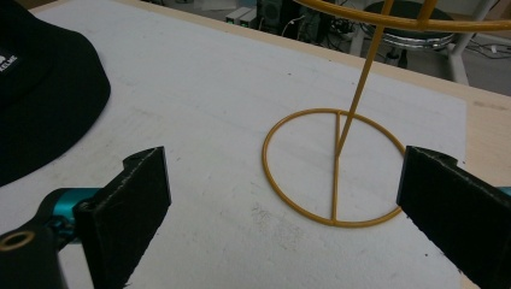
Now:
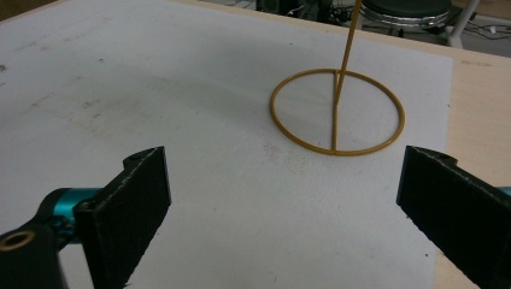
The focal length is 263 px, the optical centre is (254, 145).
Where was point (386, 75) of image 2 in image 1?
[393, 119]
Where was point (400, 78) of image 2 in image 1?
[409, 125]
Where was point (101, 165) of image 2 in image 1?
hidden
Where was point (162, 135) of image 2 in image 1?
hidden
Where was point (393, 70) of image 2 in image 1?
[401, 113]
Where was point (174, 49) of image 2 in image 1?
[160, 74]
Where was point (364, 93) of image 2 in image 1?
[369, 142]
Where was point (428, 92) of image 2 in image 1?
[440, 143]
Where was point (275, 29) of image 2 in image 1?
[273, 55]
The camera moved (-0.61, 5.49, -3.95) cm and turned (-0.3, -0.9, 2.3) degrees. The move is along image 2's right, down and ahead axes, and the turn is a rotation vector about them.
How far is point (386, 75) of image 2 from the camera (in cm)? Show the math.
Match in image 1: (393, 119)
Lens distortion: small
Without the rotation = (393, 119) rotated by (0.3, 0.9, -2.3) degrees = (397, 112)
Shift in y = 112 - 75 = 37 px
Pixels from centre = 112 - 145 = -33 px
Depth = (focal length * move down - pixels from centre * move ahead) / shift = (263 * 5.49 - (-33) * (-3.95)) / 37 = (1443.87 - 130.35) / 37 = 1313.52 / 37 = 35.5 cm
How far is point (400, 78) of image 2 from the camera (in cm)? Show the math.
Match in image 1: (409, 125)
Lens distortion: small
Without the rotation = (409, 125) rotated by (0.3, 0.9, -2.3) degrees = (414, 117)
Shift in y = 117 - 78 = 39 px
Pixels from centre = 117 - 145 = -28 px
Depth = (focal length * move down - pixels from centre * move ahead) / shift = (263 * 5.49 - (-28) * (-3.95)) / 39 = (1443.87 - 110.6) / 39 = 1333.27 / 39 = 34.2 cm
